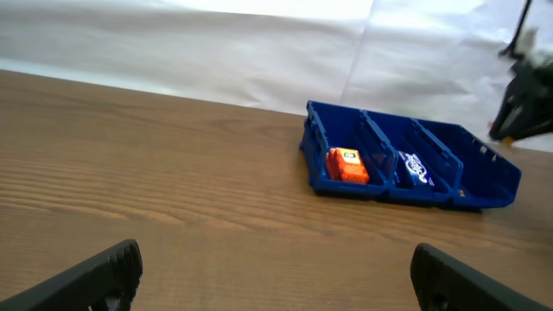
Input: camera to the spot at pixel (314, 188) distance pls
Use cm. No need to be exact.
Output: Close to 39 cm.
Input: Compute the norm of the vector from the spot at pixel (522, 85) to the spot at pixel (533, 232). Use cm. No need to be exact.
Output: About 24 cm, straight-line.
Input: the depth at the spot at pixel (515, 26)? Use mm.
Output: Approximately 537 mm.
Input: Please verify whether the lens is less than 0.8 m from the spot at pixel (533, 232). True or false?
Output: true
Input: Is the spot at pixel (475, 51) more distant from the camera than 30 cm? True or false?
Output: true
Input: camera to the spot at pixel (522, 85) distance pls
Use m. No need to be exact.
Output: 0.33 m or so.
